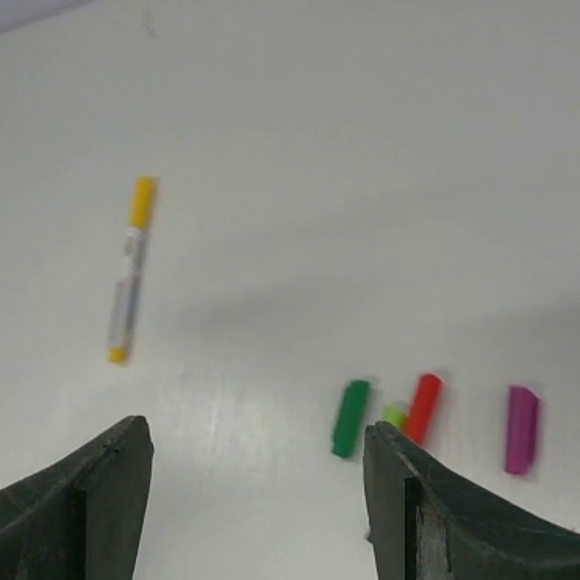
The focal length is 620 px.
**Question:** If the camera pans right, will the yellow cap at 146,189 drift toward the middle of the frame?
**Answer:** no

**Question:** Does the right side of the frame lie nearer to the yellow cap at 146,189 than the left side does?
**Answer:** no

